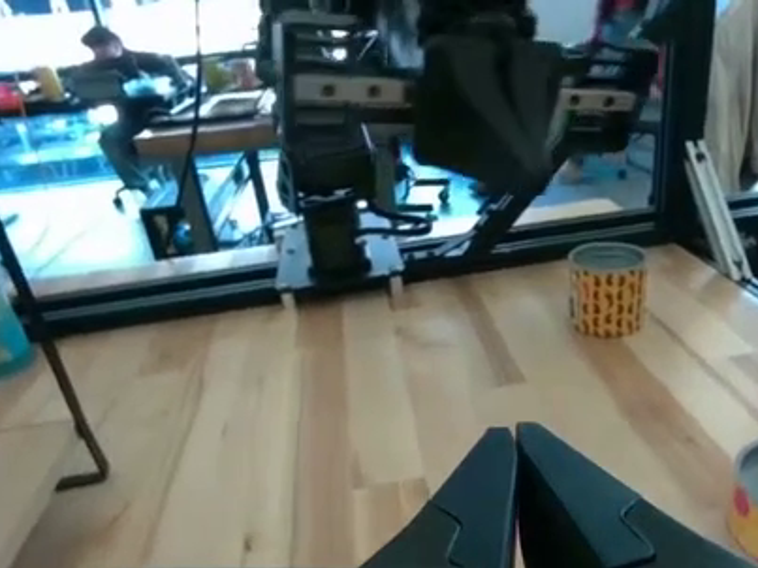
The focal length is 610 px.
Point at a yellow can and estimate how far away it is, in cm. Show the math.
Position in the image: (608, 273)
Edge pixels: (607, 243), (607, 337)
Span in the image = 337 - 243 = 94 px
Physical span ≈ 7.9 cm
Distance from the camera = focal length × physical span / span in the image = 610 × 7.9 / 94 = 51.3 cm
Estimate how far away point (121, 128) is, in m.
3.289
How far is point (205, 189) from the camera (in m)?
1.821
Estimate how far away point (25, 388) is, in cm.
49.5
